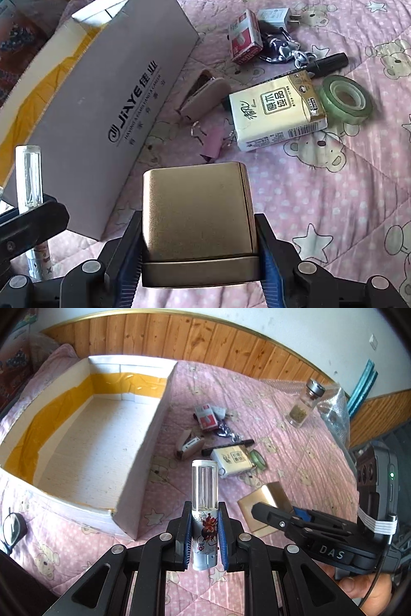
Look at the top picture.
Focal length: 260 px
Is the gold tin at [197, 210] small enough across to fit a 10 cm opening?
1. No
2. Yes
2
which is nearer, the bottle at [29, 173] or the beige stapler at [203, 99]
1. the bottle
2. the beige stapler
1
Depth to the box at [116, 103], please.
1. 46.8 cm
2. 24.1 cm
2
